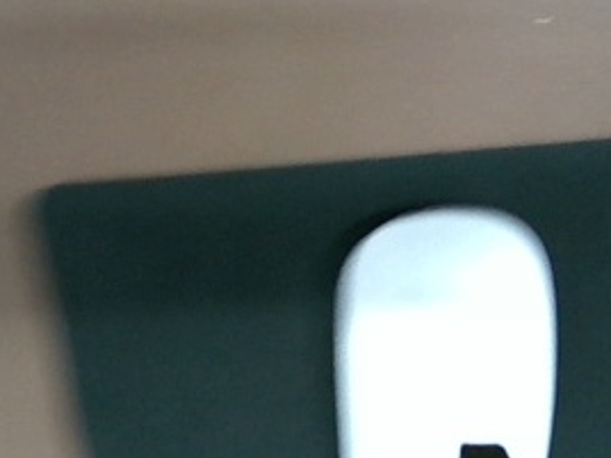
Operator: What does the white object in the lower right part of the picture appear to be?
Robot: A computer mouse.
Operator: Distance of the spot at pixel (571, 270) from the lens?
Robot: Maybe 27.5 cm.
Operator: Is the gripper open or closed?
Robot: Cannot be determined; no gripper fingers are clearly visible.
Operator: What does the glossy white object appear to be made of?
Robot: It appears to be made of smooth plastic.
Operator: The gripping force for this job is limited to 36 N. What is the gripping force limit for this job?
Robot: The gripping force limit is 36 N.
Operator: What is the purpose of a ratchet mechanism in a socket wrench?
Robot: It allows the fastener to be turned in one direction while the handle swings back freely in the other.
